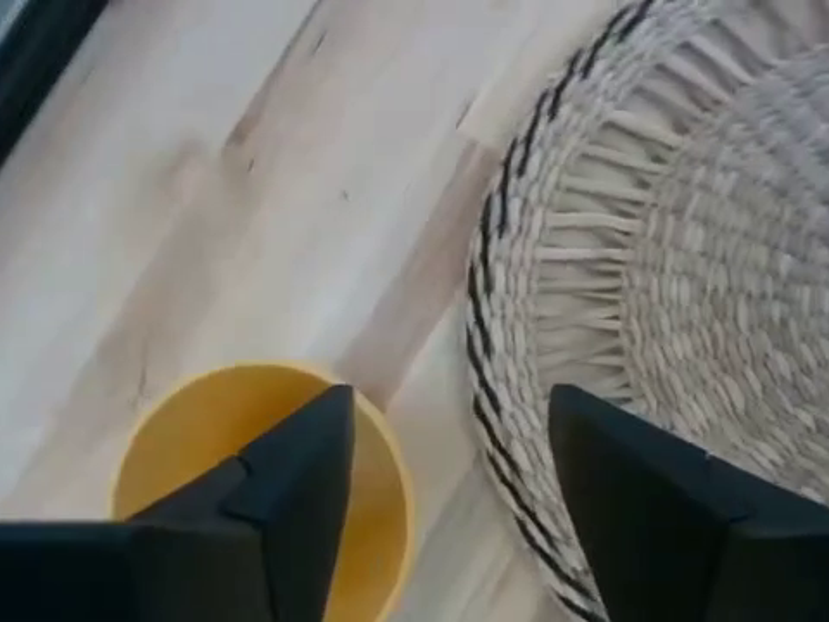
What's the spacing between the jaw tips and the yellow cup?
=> 3in
